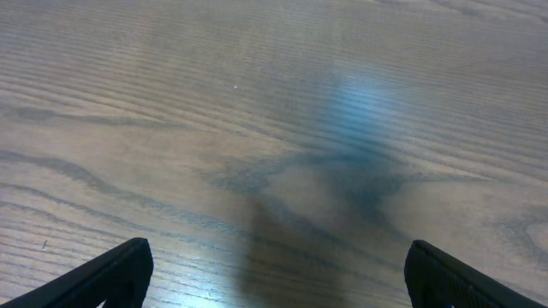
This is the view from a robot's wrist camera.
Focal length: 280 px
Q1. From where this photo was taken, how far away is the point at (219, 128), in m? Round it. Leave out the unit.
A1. 0.24

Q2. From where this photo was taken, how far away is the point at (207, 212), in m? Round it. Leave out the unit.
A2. 0.21

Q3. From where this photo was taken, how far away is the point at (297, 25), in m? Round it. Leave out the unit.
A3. 0.28

